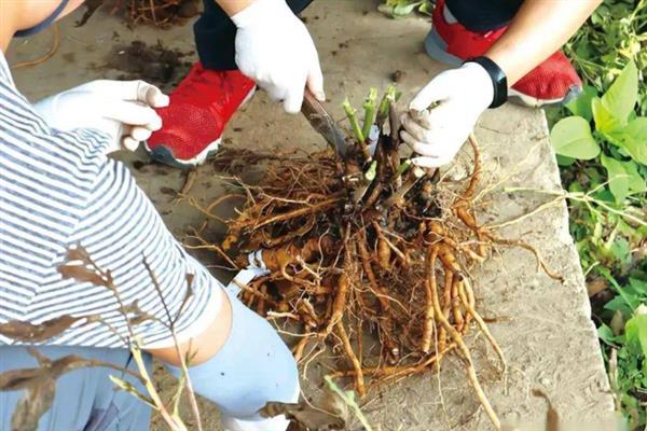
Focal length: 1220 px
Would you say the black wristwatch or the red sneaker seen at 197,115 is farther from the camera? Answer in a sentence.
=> The red sneaker is more distant.
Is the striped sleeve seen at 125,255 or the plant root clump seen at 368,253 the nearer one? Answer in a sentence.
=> The striped sleeve is in front.
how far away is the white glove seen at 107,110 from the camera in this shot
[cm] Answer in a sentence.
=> It's roughly 146 cm from the lens.
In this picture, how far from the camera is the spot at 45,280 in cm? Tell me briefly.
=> 123 cm, roughly.
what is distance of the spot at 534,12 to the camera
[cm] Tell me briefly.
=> Roughly 166 cm from the viewpoint.
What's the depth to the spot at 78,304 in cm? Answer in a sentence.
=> Its depth is about 127 cm.
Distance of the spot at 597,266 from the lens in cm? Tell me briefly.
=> Roughly 195 cm.
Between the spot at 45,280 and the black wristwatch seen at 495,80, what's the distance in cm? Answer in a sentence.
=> They're about 71 cm apart.
